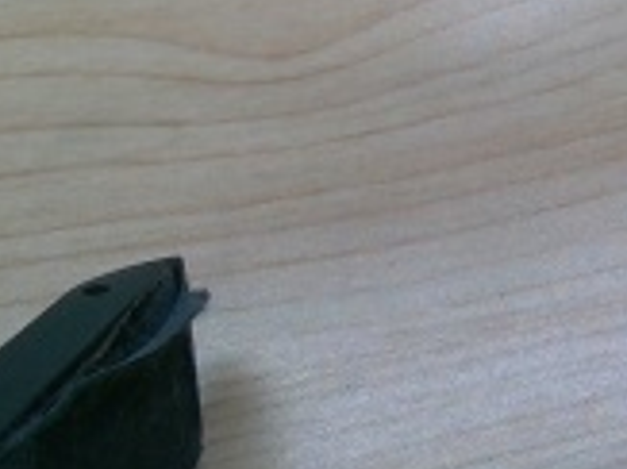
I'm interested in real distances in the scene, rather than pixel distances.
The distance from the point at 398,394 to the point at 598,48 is 6.3 cm.
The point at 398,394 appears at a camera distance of 10.4 cm.
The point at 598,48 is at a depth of 12.6 cm.
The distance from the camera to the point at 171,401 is 8.5 cm.
